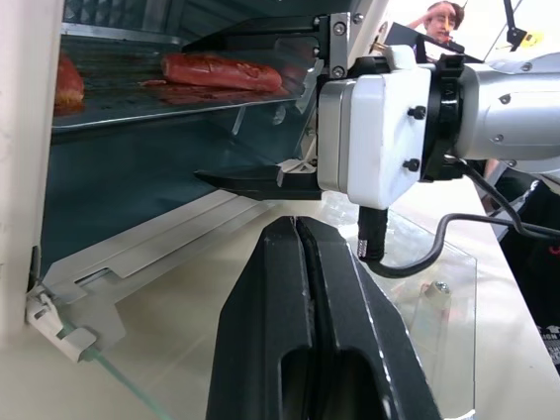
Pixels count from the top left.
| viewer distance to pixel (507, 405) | 25 centimeters |
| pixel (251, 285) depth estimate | 7 centimeters |
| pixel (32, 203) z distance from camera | 11 centimeters |
